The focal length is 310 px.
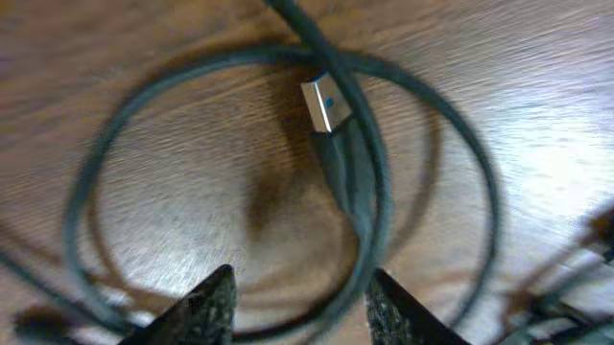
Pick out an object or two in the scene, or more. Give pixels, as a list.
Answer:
- coiled cable [369, 192]

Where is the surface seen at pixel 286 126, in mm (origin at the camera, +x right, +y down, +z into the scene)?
(-6, -13, 86)

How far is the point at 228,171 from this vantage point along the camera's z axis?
9.1 centimetres

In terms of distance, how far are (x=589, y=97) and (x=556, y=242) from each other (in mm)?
50

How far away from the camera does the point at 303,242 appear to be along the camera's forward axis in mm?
103

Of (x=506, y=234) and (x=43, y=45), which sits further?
(x=506, y=234)

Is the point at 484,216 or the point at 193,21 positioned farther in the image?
the point at 484,216

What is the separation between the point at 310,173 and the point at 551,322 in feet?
0.377

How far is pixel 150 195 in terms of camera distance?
0.094 m

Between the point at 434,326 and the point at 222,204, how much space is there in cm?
6.6

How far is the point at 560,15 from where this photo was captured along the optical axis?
2.96 inches

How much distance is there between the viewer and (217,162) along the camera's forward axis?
0.090 meters

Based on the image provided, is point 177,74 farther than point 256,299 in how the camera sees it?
No

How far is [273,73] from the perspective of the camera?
7.9cm

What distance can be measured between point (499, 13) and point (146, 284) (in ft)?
0.442

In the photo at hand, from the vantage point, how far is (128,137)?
3.39 inches

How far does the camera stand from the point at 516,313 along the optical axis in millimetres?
121

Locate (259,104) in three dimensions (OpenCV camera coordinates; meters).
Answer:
(-0.013, -0.018, 0.083)
